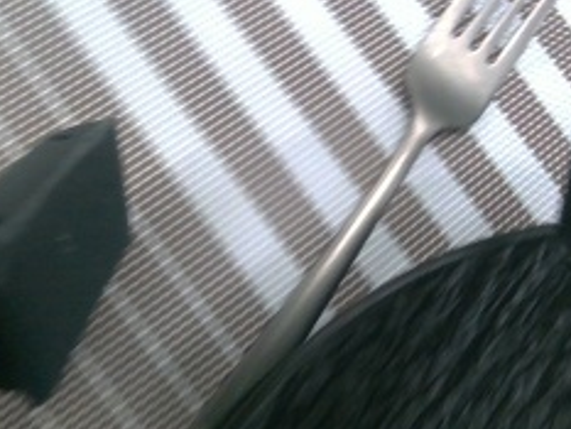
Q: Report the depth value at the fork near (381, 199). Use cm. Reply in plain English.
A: The camera sees the fork near (381, 199) at a depth of 12.7 centimeters.
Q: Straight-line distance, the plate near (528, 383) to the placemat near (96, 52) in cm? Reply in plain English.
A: The vector from the plate near (528, 383) to the placemat near (96, 52) has a length of 12.1 centimeters.
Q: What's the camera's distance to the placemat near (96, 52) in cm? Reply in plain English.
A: Looking through the camera, the placemat near (96, 52) is about 12.4 centimeters away.
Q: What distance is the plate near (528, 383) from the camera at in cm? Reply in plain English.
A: In camera coordinates, the plate near (528, 383) has a depth of 11.1 centimeters.
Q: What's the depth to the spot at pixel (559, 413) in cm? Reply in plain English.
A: From the viewpoint of this photo, the spot at pixel (559, 413) is 11.2 centimeters away.
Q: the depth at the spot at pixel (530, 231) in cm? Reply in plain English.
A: By my estimate, the spot at pixel (530, 231) is 10.6 centimeters from the camera.
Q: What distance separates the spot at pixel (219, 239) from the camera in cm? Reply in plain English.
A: The photo places the spot at pixel (219, 239) at a depth of 12.2 centimeters.
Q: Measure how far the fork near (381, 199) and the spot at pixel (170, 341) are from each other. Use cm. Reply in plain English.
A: The Euclidean distance from the fork near (381, 199) to the spot at pixel (170, 341) measures 5.8 centimeters.
